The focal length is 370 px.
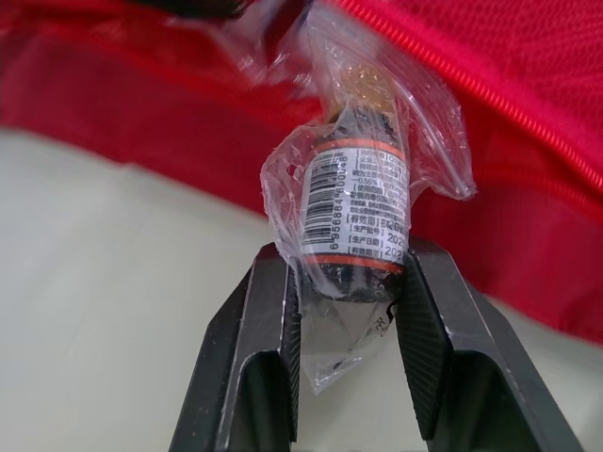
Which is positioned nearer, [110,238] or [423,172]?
[423,172]

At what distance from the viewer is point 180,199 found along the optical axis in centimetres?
13.2

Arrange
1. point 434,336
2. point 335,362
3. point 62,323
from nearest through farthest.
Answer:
1. point 434,336
2. point 335,362
3. point 62,323

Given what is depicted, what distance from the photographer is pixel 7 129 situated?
139 mm

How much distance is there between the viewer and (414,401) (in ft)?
0.237

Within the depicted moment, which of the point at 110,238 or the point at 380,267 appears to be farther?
the point at 110,238

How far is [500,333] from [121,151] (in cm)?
13.2

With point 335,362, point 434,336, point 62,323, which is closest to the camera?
point 434,336

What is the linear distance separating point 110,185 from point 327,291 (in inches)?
4.00

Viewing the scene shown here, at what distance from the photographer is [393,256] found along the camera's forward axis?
0.240 feet

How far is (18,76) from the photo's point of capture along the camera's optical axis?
0.438ft

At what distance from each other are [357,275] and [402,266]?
0.033ft

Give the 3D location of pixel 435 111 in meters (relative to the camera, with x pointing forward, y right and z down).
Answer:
(0.089, 0.032, -0.028)

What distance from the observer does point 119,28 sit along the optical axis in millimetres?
129

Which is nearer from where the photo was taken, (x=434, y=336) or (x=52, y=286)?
(x=434, y=336)

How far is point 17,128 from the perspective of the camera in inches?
5.48

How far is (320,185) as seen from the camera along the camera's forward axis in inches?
3.02

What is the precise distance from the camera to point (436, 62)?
0.290ft

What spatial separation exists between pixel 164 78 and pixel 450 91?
0.097 metres

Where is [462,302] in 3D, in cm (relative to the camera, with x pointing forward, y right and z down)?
(6.4, 2.8, 1.3)

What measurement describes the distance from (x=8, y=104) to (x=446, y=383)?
0.552ft

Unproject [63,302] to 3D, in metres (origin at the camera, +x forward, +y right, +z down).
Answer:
(0.122, -0.080, 0.026)

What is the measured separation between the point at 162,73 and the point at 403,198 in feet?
0.329
